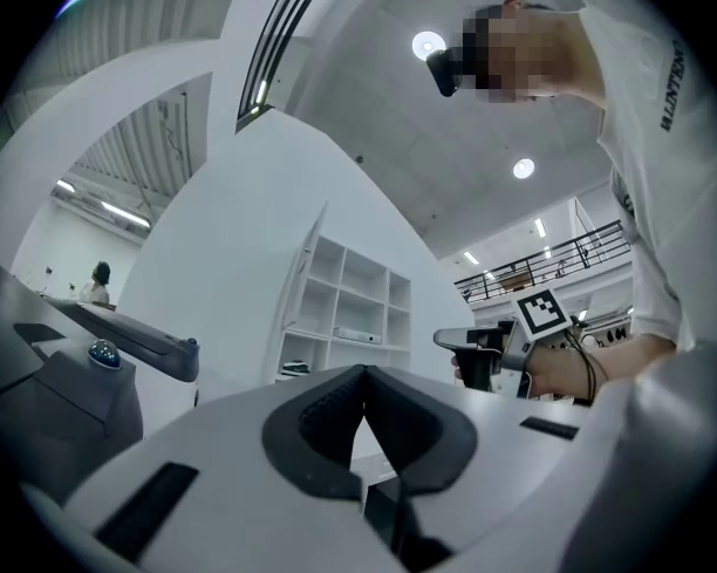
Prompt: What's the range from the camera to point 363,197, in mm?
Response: 1945 millimeters.

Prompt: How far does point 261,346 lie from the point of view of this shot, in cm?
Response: 100.4 centimeters.

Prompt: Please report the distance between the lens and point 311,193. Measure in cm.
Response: 153.1 centimeters.

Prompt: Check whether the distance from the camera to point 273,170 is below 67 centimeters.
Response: Nope.

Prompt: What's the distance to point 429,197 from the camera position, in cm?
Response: 507.8 centimeters.

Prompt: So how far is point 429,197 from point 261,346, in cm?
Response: 592.8 centimeters.

